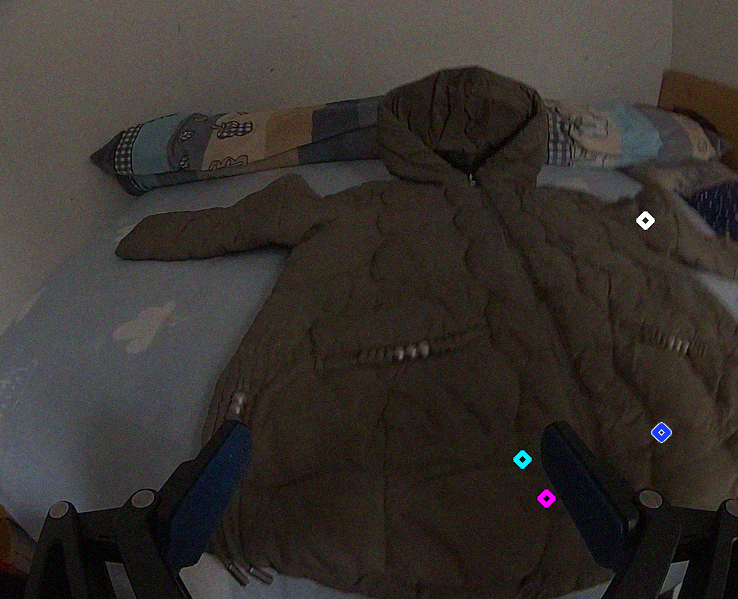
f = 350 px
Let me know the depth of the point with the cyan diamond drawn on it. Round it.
19 centimeters
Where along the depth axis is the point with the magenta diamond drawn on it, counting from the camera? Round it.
16 centimeters
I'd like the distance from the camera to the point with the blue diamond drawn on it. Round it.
18 centimeters
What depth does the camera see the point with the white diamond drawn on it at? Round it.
40 centimeters
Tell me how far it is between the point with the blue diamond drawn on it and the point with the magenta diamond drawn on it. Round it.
12 centimeters
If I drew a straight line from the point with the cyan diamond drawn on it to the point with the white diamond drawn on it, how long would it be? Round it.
45 centimeters
